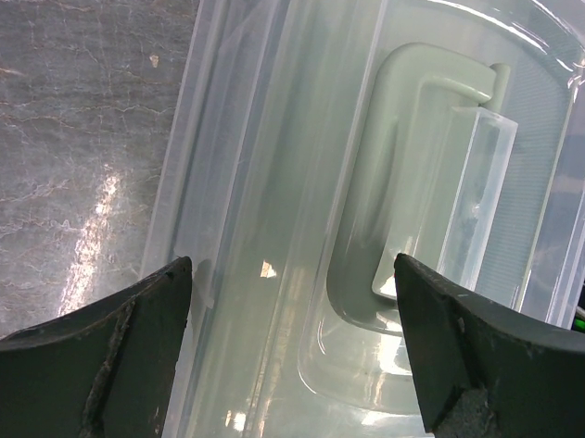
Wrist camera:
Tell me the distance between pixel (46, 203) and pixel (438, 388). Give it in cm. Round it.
29 centimeters

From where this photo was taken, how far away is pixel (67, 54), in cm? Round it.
27 centimeters

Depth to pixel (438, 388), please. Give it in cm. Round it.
10 centimeters

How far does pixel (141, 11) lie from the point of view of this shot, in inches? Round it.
11 inches

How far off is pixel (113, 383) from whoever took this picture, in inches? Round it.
3 inches

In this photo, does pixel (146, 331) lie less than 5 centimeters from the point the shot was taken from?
Nope

